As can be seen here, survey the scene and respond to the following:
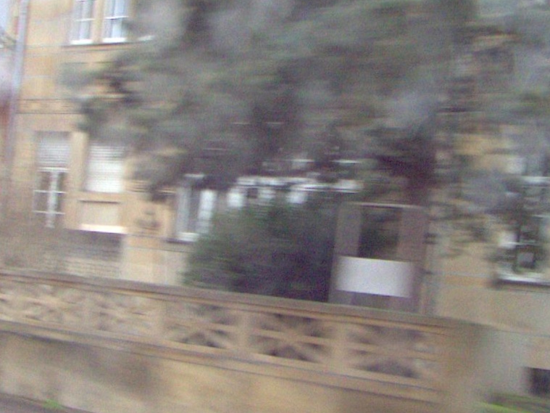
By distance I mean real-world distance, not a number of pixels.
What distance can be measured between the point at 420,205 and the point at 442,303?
5.17 metres

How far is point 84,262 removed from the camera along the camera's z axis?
12.2 metres

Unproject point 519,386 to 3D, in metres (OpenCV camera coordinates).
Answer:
(3.78, 2.69, 11.30)

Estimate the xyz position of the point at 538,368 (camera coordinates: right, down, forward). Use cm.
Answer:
(406, 243, 1134)

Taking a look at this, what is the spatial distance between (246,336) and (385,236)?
4179 mm

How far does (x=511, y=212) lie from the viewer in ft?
25.1

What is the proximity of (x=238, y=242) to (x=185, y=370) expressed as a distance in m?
3.11

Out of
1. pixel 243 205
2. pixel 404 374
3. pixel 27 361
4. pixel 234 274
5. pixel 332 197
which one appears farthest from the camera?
pixel 243 205

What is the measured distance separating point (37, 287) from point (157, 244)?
4134 mm

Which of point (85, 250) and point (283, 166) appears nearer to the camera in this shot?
point (283, 166)

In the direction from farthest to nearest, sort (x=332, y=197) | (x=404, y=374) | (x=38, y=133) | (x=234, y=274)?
(x=38, y=133)
(x=234, y=274)
(x=332, y=197)
(x=404, y=374)

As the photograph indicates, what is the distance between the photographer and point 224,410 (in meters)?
6.61

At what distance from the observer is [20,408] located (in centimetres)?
712

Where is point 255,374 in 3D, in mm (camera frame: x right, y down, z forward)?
(-186, 1508, 6583)

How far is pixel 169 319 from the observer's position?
701cm

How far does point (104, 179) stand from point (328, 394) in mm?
9757

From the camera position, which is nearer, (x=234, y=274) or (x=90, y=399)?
(x=90, y=399)

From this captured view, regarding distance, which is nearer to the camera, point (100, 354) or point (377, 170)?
point (100, 354)

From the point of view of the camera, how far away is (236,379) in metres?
6.62

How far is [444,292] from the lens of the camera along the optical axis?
1197 centimetres

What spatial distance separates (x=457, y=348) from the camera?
19.4ft

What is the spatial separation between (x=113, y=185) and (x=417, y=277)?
908 centimetres

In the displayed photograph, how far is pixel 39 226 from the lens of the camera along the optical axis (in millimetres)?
9740
